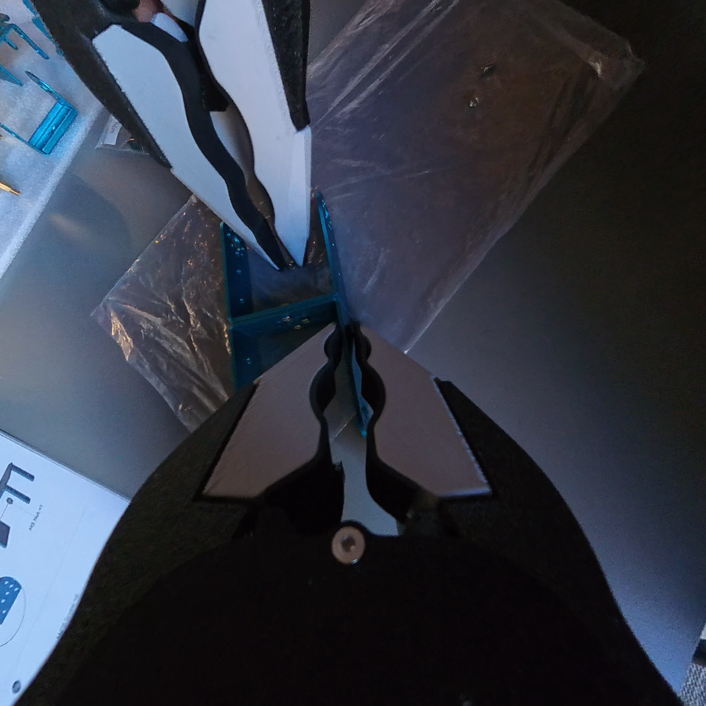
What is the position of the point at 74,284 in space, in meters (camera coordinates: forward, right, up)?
(0.203, -0.191, 0.047)

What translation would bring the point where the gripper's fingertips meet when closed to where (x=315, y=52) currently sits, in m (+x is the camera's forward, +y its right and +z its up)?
(0.046, -0.025, 0.187)

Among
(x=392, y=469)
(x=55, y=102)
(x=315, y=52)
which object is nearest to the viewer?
(x=392, y=469)

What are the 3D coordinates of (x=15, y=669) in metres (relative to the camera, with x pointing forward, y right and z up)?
(0.154, -0.176, -0.165)

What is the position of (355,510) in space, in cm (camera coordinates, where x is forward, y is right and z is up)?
(14.0, 0.1, -7.4)

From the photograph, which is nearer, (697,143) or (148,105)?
(148,105)

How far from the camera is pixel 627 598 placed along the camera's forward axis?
0.373 feet

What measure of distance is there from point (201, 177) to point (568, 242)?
0.569 ft

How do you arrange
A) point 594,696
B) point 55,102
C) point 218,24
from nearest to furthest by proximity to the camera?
1. point 594,696
2. point 218,24
3. point 55,102

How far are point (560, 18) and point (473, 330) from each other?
0.19 meters

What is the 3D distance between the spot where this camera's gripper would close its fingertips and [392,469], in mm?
94

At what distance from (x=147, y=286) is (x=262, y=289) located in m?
0.08

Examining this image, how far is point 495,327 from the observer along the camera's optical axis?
14.3cm

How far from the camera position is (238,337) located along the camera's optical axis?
14.8 cm

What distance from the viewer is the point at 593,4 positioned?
0.16 meters

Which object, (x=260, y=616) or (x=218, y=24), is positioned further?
(x=218, y=24)

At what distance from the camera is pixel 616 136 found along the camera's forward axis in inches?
5.83

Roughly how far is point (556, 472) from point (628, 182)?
14.2 centimetres

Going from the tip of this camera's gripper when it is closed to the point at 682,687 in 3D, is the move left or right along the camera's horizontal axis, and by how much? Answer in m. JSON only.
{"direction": "right", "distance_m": 0.118}

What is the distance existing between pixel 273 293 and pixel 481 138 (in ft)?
0.47

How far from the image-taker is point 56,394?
188 millimetres

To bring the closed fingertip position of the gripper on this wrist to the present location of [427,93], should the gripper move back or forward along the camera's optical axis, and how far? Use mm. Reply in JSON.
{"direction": "forward", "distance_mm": 22}

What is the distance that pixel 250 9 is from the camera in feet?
0.30

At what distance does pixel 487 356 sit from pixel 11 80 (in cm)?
44.3

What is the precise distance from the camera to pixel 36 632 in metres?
0.16

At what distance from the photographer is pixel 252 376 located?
15.4 cm

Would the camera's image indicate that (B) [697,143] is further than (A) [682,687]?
Yes
